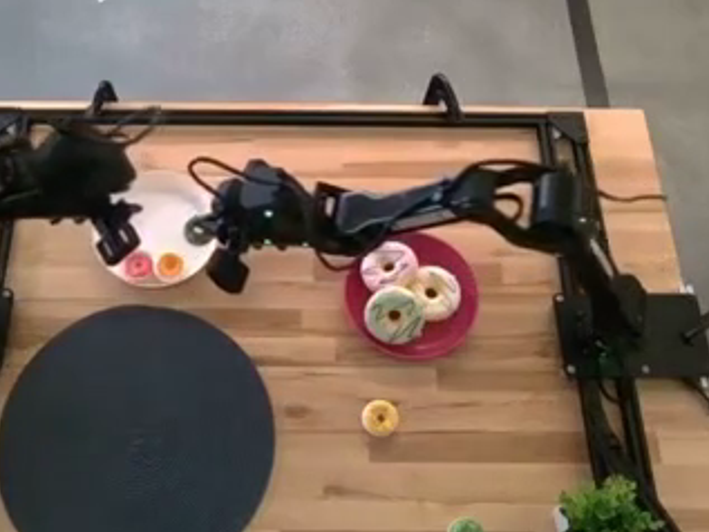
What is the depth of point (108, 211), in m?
0.904
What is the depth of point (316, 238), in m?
0.880
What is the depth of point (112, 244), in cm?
88.6
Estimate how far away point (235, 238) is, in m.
0.980
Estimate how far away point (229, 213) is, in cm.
91.8
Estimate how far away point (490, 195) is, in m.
0.750
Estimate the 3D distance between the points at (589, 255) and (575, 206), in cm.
8.9
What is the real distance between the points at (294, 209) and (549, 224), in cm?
29.4
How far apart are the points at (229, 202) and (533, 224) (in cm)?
37.3
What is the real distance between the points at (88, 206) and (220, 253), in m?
0.183
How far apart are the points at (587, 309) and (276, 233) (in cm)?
41.3
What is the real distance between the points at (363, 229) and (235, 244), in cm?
20.4
